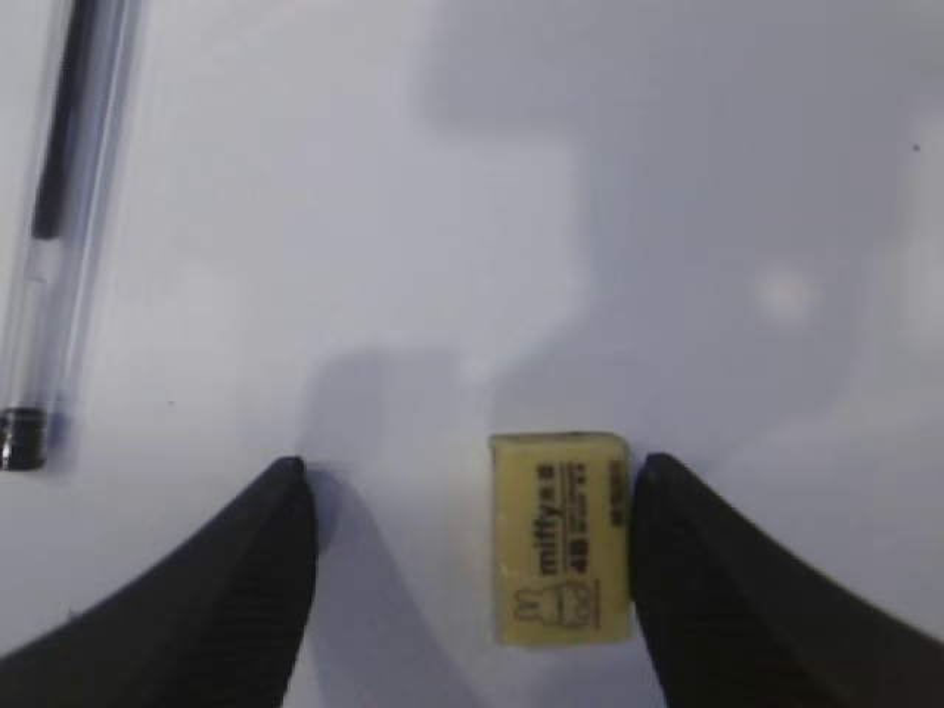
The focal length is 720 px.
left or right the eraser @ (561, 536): right
